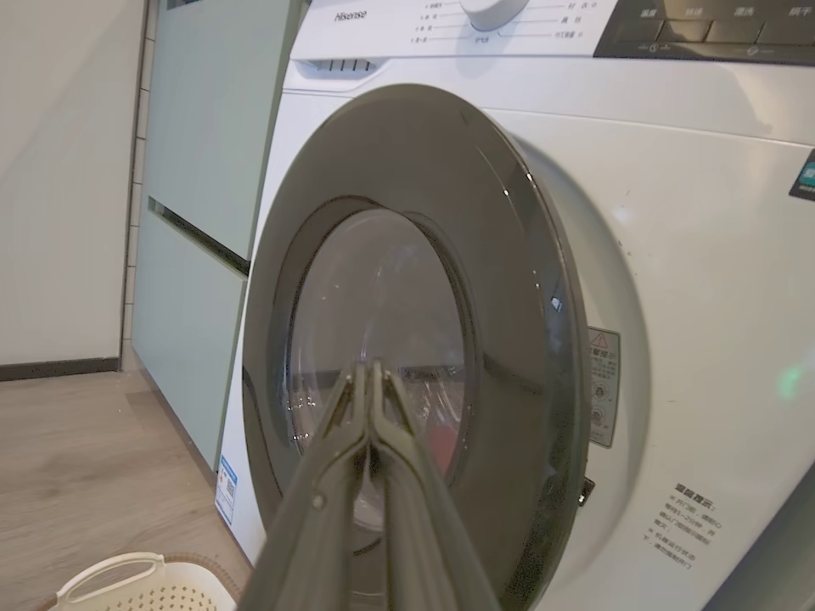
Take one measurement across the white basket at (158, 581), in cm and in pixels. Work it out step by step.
Real size ≈ 17.6 cm
Edge pixels: (68, 581), (221, 581)
Apparent size = 221 − 68 = 153 px
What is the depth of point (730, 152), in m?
0.230
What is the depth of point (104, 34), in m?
0.865
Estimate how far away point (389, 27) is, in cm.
41.3
